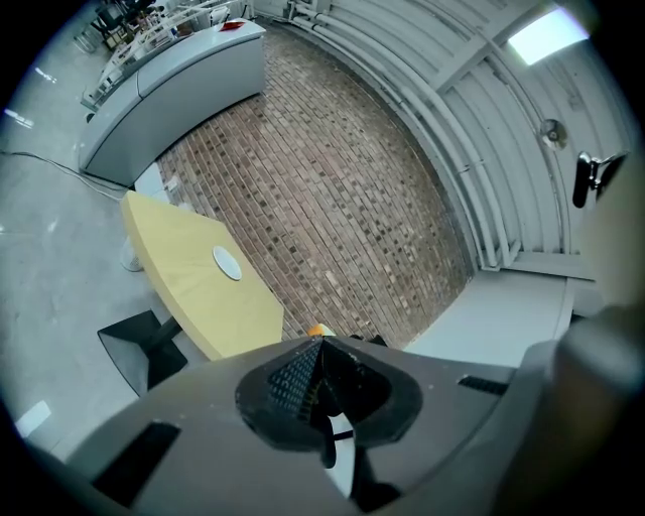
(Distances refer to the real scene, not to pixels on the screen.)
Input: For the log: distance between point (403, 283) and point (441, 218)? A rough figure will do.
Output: Around 31 in.
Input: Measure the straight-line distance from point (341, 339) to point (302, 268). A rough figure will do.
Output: approx 39 in
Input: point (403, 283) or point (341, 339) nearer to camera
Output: That would be point (341, 339).
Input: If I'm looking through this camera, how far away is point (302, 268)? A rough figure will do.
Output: I'd say 43 in.
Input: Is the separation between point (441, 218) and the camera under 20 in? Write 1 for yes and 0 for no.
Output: 0
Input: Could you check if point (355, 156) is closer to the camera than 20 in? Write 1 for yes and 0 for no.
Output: 0
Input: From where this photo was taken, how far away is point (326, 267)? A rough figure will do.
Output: It's about 44 in away.
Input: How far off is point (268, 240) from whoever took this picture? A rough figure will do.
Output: Close to 41 in.
